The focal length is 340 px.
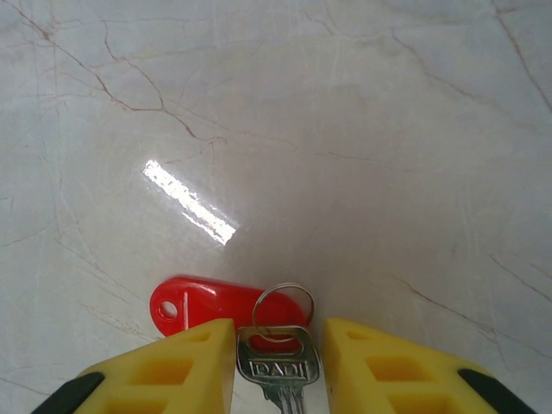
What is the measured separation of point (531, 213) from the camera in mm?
77

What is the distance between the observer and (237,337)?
96mm

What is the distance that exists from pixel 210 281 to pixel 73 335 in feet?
0.185

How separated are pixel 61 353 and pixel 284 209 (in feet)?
0.314

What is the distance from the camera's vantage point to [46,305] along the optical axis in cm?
11.4

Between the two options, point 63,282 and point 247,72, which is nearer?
point 247,72

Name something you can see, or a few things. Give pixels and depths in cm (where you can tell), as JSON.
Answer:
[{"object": "small ring", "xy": [285, 285]}, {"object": "red plastic tag", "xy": [207, 304], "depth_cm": 9.8}]

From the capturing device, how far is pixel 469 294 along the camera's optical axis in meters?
0.084

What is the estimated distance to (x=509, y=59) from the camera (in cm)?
7.2

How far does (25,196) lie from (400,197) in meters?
0.112

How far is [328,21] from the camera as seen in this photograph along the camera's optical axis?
0.078 metres

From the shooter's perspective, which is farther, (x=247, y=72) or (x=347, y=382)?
(x=247, y=72)

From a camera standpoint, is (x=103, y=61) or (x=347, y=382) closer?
(x=347, y=382)

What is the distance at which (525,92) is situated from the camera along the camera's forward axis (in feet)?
0.240

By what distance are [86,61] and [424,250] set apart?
0.338ft

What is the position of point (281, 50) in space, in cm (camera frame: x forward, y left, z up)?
(8.2, -0.2, 3.8)

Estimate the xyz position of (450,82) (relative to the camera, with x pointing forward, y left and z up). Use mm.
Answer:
(76, -40, 28)

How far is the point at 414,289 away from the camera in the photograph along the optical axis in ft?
0.285
